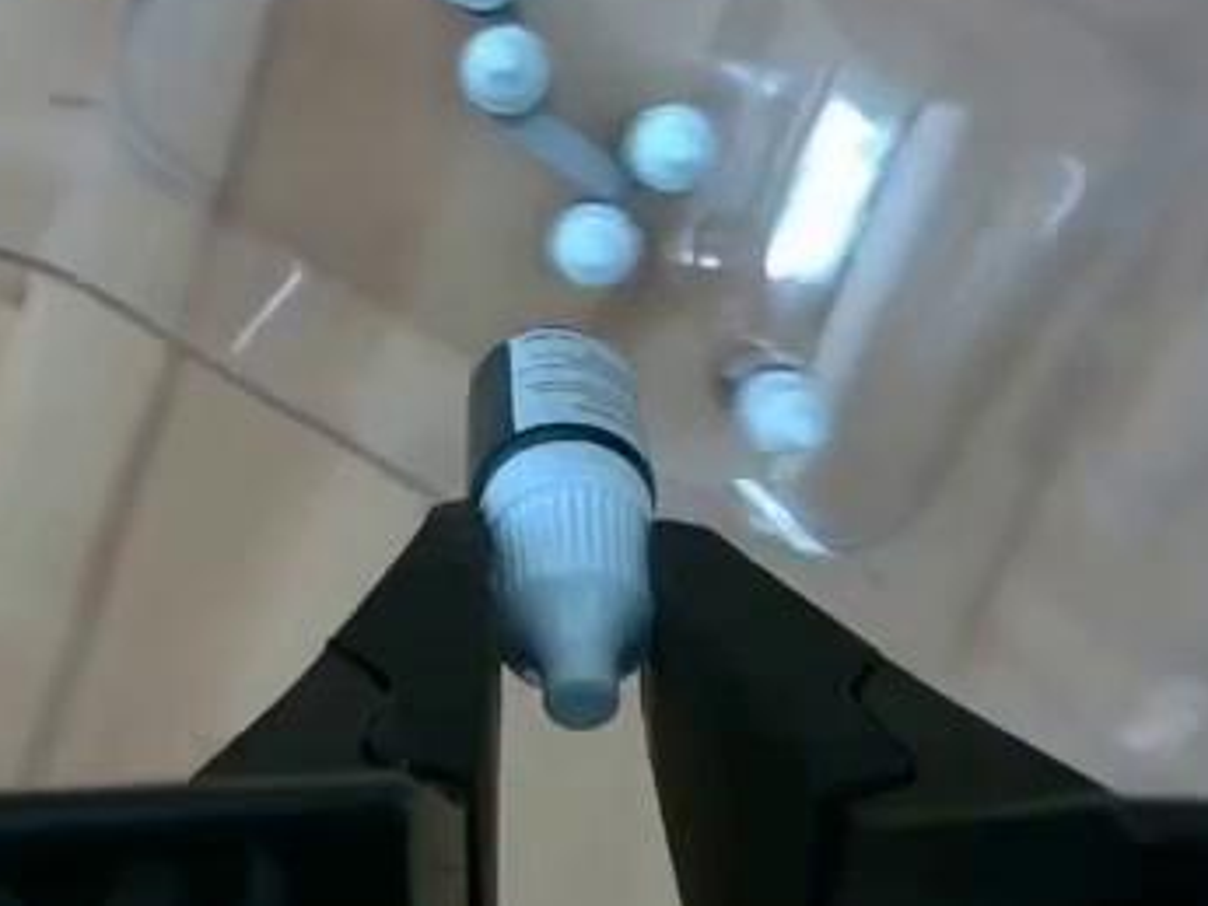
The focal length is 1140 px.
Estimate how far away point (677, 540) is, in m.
0.10
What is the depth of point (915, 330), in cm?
26.9
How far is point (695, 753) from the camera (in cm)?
8.4
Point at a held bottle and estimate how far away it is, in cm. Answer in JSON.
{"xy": [561, 501], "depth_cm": 9.8}
